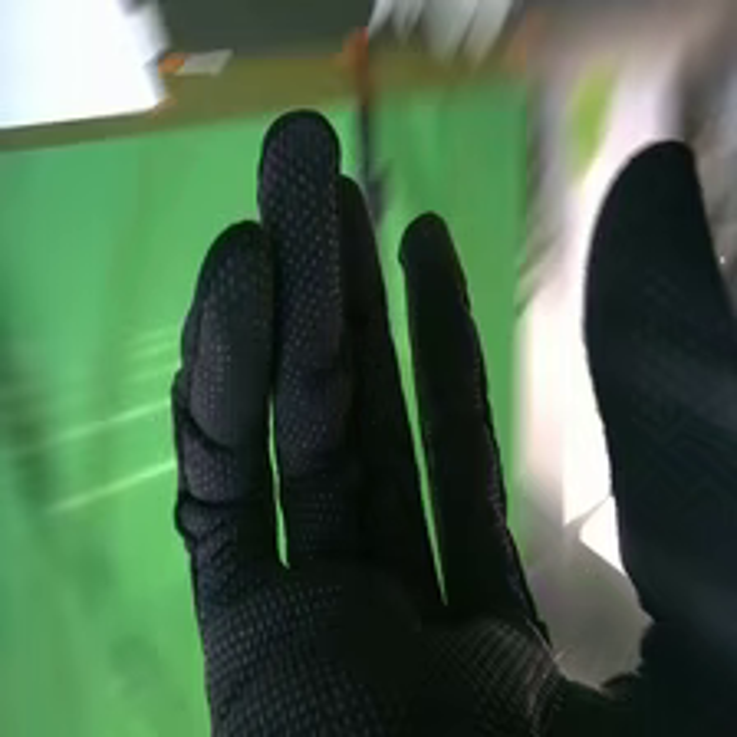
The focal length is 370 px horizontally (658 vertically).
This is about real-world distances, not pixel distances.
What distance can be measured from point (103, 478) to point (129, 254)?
387 millimetres

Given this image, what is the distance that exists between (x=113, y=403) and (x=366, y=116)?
3.450ft

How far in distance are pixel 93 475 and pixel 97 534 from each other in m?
0.105

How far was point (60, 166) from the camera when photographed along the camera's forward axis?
99.3 cm

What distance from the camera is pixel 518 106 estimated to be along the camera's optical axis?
4.631 feet

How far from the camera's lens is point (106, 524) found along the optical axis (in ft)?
3.684

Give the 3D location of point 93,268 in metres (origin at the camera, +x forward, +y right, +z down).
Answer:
(1.048, -0.792, -0.157)

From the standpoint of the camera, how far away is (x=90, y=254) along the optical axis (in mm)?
1041

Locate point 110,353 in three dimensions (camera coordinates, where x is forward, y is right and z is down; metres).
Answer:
(1.086, -0.771, -0.020)

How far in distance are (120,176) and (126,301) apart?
0.662ft

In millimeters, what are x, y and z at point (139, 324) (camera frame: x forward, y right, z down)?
(1117, -702, -71)

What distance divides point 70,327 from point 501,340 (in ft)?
4.749

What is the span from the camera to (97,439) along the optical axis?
108.9 centimetres

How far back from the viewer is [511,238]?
57.76 inches

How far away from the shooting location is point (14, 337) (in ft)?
3.213

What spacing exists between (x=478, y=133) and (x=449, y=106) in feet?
0.462

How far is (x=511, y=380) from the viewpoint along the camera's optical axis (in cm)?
155.6

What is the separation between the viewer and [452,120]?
1281 mm
